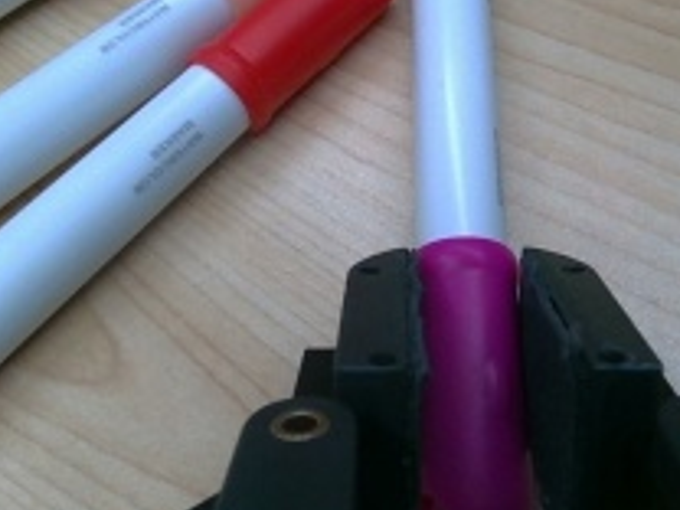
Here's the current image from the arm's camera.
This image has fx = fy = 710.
### Distance of the magenta marker at (462, 161) from camera < 6.8 cm?
[A] No
[B] Yes
A

### Distance of the point at (8, 331) from camera < 19 cm?
[A] No
[B] Yes
B

### Distance of the point at (21, 171) from camera < 6 cm?
[A] Yes
[B] No
B

### Distance of the point at (573, 253) from camera < 6 cm?
[A] No
[B] Yes
A

